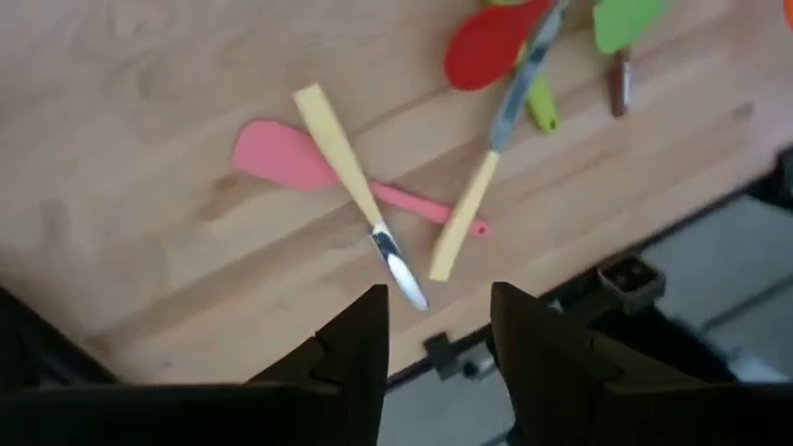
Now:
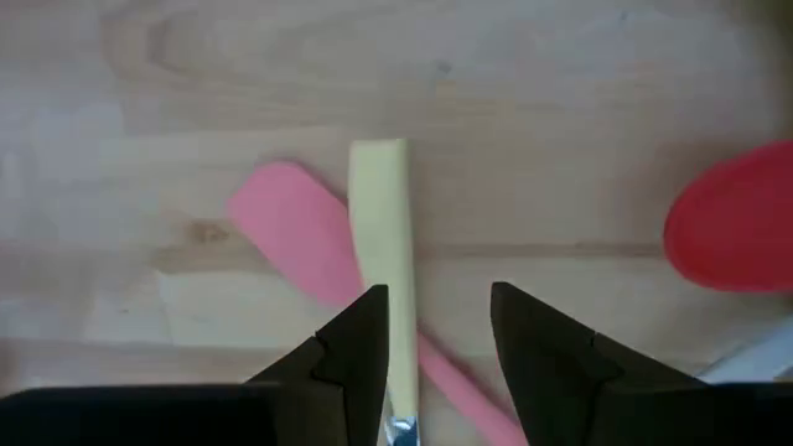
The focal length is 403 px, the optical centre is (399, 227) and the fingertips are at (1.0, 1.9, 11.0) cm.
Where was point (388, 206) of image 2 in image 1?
[325, 117]
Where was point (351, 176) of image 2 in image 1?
[302, 110]
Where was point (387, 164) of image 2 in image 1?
[314, 97]
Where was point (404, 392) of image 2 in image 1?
[374, 210]
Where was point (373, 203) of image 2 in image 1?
[317, 120]
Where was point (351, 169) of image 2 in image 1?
[300, 106]
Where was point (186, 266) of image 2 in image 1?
[220, 210]
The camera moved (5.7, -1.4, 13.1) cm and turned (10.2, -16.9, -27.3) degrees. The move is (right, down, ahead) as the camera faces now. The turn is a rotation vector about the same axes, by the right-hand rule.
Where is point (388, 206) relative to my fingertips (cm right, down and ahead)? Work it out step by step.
In image 1: (325, 117)
Lens distortion: small
Corrected for the turn = (325, 117) rotated by (-10.2, 16.9, 27.3) degrees = (482, 196)
Disparity in x = 482 - 388 = 94 px
Pixels from centre = 482 - 399 = 83 px
Depth = (focal length * move right - pixels from centre * move ahead) / disparity = (403 * 5.7 - 83 * 13.1) / 94 = (2297.1 - 1087.3) / 94 = 1209.8 / 94 = 12.9 cm
Right of the camera = (x - centre x) * depth / focal length = (388 - 399) * 12.9 / 403 = -0.4 cm
Down from the camera = (y - centre y) * depth / focal length = (206 - 227) * 12.9 / 403 = -0.7 cm
Offset = (right, down, depth) - fingertips = (-0.4, -0.7, 12.9) - (1.0, 1.9, 11.0) = (-1.4, -2.6, 1.9) cm
Between the fingers? no
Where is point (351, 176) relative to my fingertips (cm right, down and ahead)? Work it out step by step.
In image 1: (302, 110)
Lens distortion: small
Corrected for the turn = (302, 110) rotated by (-10.2, 16.9, 27.3) degrees = (465, 181)
Disparity in x = 465 - 351 = 114 px
Pixels from centre = 465 - 399 = 66 px
Depth = (focal length * move right - pixels from centre * move ahead) / disparity = (403 * 5.7 - 66 * 13.1) / 114 = (2297.1 - 864.6) / 114 = 1432.5 / 114 = 12.6 cm
Right of the camera = (x - centre x) * depth / focal length = (351 - 399) * 12.6 / 403 = -1.5 cm
Down from the camera = (y - centre y) * depth / focal length = (176 - 227) * 12.6 / 403 = -1.6 cm
Offset = (right, down, depth) - fingertips = (-1.5, -1.6, 12.6) - (1.0, 1.9, 11.0) = (-2.5, -3.5, 1.6) cm
Between the fingers? no
